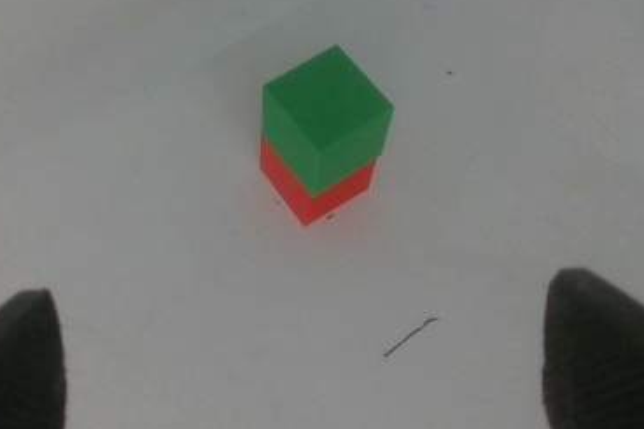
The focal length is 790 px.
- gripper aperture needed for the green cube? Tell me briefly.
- Somewhere near 66 mm.
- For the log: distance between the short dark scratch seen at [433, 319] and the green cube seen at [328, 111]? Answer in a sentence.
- My estimate is 139 mm.
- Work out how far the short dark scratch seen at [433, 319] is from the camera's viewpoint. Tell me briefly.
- 450 mm, roughly.
